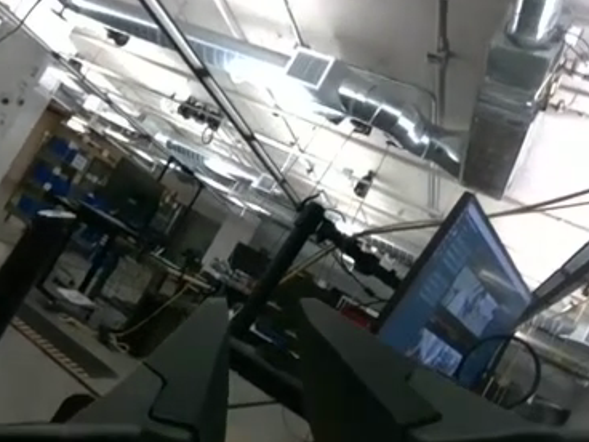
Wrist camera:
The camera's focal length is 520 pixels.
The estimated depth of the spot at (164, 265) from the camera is 502.8 centimeters.
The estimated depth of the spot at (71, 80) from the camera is 562.5 centimeters.
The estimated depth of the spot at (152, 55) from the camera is 538.2 centimeters.
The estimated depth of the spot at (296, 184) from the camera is 576.4 centimeters.
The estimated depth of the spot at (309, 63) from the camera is 405.8 centimeters.
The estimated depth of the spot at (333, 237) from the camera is 134.1 centimeters.
